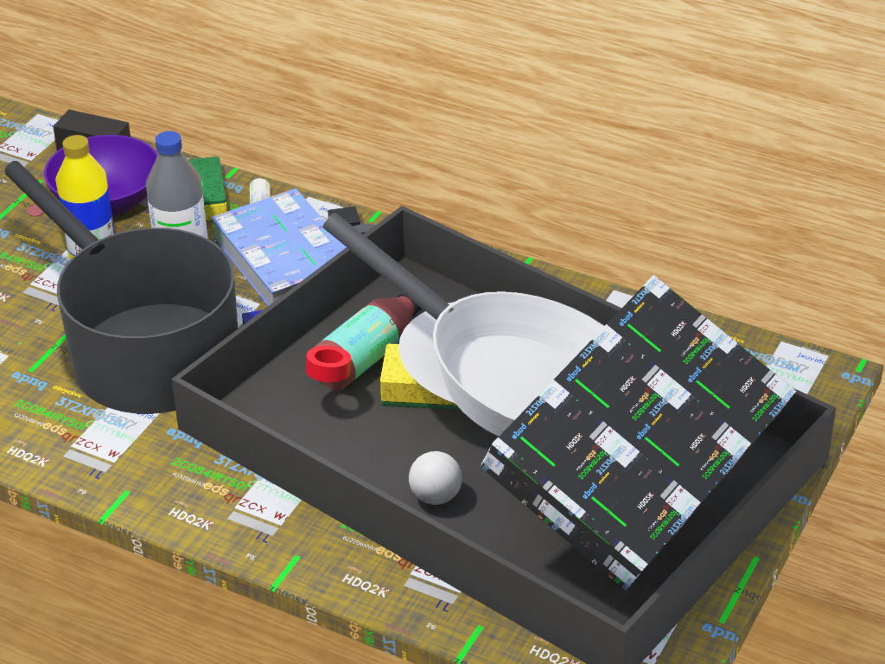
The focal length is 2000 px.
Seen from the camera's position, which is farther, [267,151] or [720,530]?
[267,151]

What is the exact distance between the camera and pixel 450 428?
223.2 cm

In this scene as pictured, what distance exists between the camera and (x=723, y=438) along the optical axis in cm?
202.2

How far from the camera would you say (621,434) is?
2000 mm

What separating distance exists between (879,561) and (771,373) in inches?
40.31

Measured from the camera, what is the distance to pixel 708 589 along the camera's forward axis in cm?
204.6

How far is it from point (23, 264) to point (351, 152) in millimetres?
687

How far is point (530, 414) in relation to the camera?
199.0cm

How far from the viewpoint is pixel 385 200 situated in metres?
3.039

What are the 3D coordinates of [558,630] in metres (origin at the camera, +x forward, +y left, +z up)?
(1.975, -0.115, -0.295)

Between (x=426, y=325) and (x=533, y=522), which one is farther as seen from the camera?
(x=426, y=325)

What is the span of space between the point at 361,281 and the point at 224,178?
0.992ft

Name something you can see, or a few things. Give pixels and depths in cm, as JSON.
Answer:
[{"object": "ball", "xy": [435, 477], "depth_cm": 210.4}]

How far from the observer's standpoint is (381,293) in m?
2.417

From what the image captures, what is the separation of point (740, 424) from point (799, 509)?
0.158 meters

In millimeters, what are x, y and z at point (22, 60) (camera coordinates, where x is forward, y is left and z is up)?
(3240, 679, 440)

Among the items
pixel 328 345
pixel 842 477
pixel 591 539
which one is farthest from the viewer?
pixel 842 477

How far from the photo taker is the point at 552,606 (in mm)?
1959
